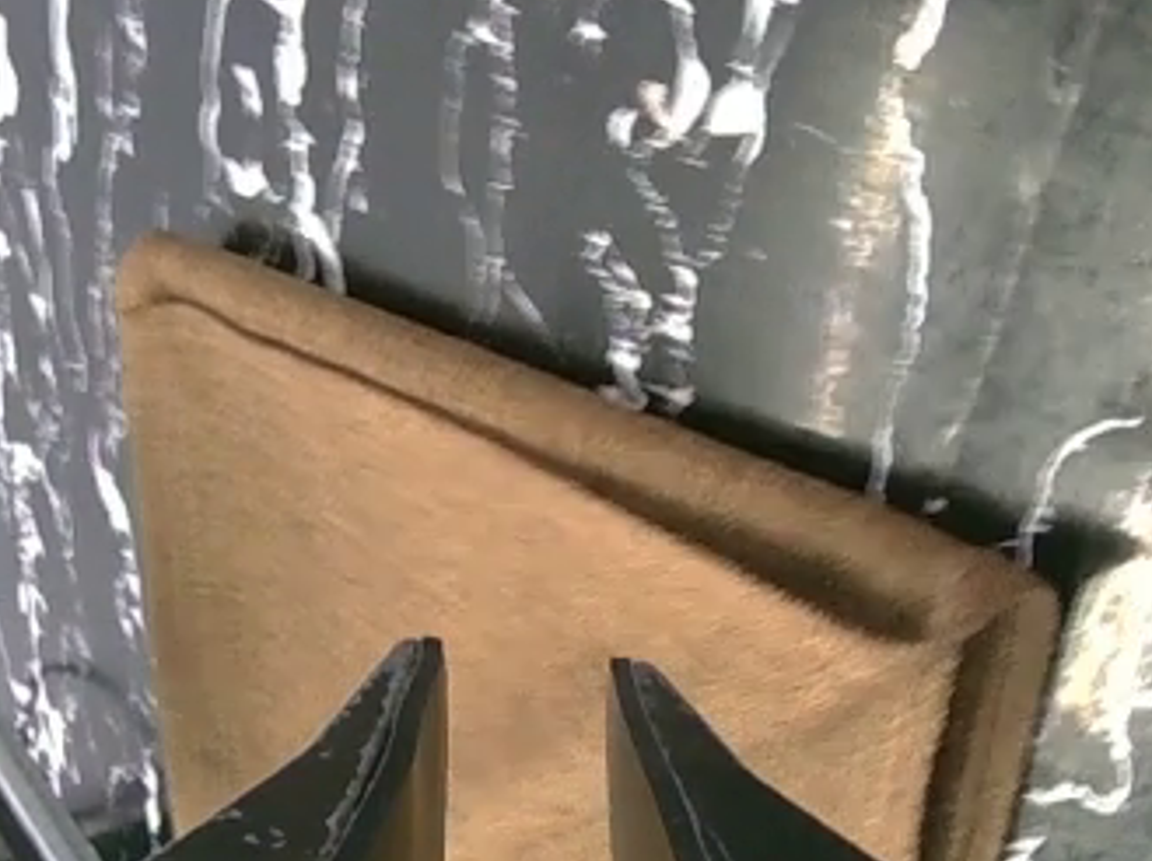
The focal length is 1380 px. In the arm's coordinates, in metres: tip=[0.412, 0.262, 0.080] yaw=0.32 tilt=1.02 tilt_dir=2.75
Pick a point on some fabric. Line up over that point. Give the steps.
Fabric: pixel (362, 481)
Spot straight below the gripper: (886, 560)
Error right in the image ≈ -0.127 m
Error up in the image ≈ -0.014 m, after correcting for the viewing angle (in raw pixels, the point is above the landing spot)
Image right, in the arm's axes = (cos(yaw), sin(yaw)) = (cos(0.32), sin(0.32)) = (0.949, 0.315)
Image up, in the arm's axes = (-sin(yaw), cos(yaw)) = (-0.315, 0.949)
Move = error right * image right + error up * image up = -0.127 * (0.949, 0.315) + (-0.014) * (-0.315, 0.949) = (-0.116, -0.053) m
Goal = tip + move = (0.412, 0.262) + (-0.116, -0.053) = (0.296, 0.209) m
Distance to move = sqrt((-0.116)^2 + (-0.053)^2) = 0.128 m
Already lined up (within 0.02 m)? 0.128 >= 0.02, so no
